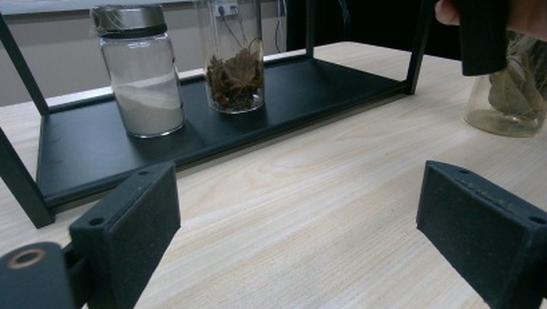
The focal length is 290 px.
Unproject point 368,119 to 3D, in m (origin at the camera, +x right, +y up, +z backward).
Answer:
(0.100, 0.037, -0.304)

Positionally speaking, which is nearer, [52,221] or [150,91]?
[52,221]

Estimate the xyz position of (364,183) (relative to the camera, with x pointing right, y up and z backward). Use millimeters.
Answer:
(67, -22, -212)

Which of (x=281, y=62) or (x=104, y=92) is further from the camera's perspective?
(x=281, y=62)

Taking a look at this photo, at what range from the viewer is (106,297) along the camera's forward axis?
6.5 cm

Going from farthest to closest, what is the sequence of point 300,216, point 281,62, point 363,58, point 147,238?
point 363,58
point 281,62
point 300,216
point 147,238

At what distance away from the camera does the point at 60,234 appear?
18.0cm

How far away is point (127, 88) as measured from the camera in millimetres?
244

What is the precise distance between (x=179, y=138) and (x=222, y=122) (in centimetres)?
4.8

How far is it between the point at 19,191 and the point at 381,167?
243 millimetres

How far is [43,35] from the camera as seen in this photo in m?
1.231

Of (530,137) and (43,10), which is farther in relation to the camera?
(43,10)

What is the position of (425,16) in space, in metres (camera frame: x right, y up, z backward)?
(0.168, 0.152, -0.316)

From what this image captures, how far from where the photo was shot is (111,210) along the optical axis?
0.221 ft

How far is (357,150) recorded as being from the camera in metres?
0.253

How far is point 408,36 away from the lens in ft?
3.484

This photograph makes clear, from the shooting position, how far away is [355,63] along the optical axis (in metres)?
0.502

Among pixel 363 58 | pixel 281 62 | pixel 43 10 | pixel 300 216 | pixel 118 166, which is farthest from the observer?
pixel 43 10

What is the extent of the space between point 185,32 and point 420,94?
1459mm

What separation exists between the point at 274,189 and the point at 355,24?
4.490 ft

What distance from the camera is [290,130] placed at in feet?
0.953

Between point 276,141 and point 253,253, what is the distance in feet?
0.425

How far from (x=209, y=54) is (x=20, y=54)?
192mm
